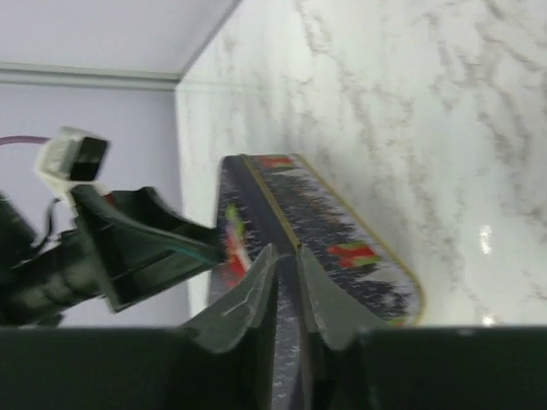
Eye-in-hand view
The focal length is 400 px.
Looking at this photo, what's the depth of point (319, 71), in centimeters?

27.9 cm

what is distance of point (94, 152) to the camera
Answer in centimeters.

35.6 cm

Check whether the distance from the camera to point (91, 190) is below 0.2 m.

no

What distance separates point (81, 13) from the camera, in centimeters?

48.5 cm

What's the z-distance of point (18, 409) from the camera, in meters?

0.031 m

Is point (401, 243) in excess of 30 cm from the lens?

no

